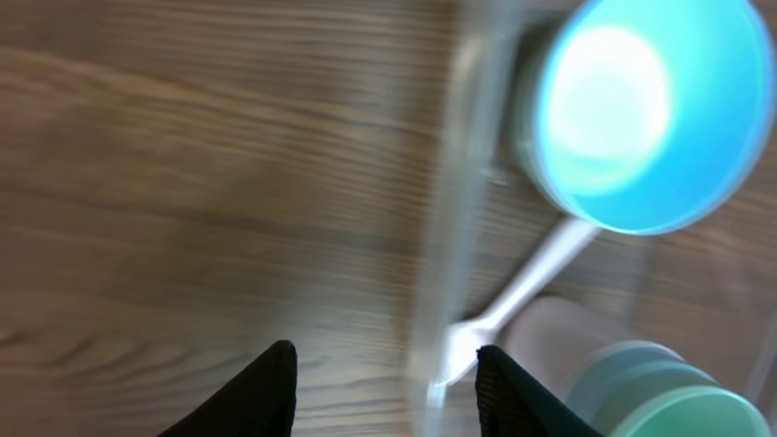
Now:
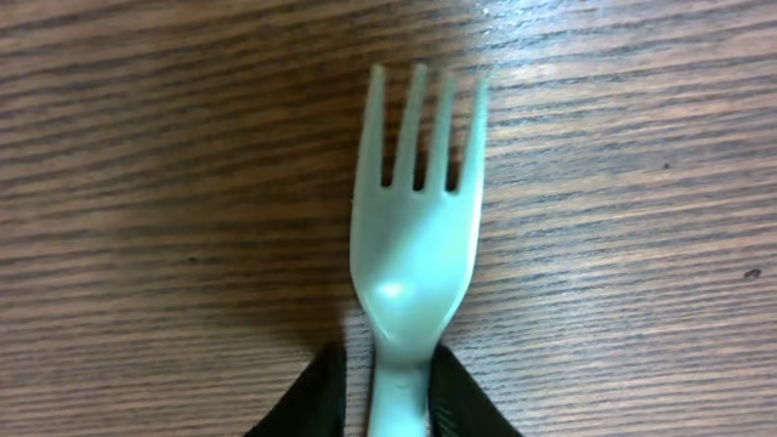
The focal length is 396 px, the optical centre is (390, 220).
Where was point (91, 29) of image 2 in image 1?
out of view
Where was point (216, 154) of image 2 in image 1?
out of view
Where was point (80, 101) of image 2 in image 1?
out of view
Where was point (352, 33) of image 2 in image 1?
out of view
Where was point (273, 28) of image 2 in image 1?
out of view
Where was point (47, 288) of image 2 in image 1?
out of view
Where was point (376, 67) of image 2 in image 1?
out of view
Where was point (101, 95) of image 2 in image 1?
out of view
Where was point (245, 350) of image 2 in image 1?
out of view
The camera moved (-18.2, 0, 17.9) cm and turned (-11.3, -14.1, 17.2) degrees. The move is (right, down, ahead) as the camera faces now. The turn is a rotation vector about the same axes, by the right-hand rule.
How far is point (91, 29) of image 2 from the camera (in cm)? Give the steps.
Same point in image 1: out of view, so can't triangulate
Depth ≈ 6.9 cm
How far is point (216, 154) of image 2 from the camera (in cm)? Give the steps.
Same point in image 1: out of view, so can't triangulate
Depth ≈ 7.8 cm
